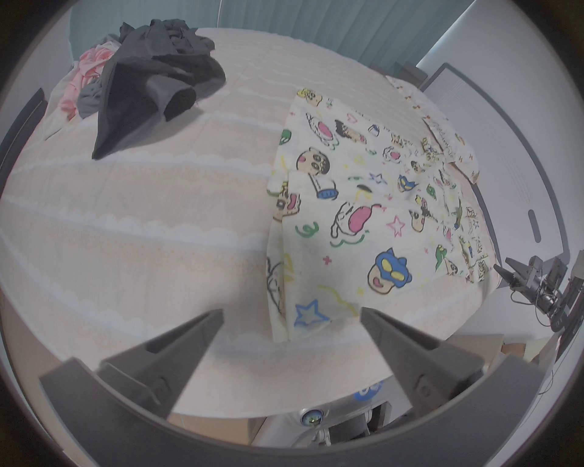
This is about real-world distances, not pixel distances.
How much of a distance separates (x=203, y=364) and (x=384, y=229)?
0.202 meters

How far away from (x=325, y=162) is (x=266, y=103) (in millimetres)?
133

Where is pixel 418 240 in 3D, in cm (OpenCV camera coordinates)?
(15.7, 0.9, 16.2)

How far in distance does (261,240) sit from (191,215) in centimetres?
6.3

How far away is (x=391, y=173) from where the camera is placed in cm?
21.9

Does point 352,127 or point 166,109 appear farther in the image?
point 352,127

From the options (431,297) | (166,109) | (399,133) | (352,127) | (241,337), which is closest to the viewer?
(241,337)

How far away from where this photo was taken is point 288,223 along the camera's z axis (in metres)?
0.126

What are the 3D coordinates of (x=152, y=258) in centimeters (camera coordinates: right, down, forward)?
(-10.8, 1.9, 9.7)

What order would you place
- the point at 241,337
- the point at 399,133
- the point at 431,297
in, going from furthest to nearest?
the point at 399,133 → the point at 431,297 → the point at 241,337

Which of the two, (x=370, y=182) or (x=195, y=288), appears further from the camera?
(x=370, y=182)

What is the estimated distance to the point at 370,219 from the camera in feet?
0.490

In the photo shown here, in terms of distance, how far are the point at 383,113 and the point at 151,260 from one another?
56.0 cm

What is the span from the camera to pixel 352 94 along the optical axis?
0.315m

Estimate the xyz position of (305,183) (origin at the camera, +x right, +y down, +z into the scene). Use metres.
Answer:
(0.013, -0.047, 0.141)

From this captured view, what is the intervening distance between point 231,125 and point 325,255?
18.2 centimetres

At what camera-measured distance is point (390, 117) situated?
0.342 m

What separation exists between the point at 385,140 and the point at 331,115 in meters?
0.126

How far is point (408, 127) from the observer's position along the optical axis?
375 millimetres

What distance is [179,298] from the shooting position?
0.096 meters

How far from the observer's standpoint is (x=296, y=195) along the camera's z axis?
13.6cm

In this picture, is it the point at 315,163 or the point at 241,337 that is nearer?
the point at 241,337

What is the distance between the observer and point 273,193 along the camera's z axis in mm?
146
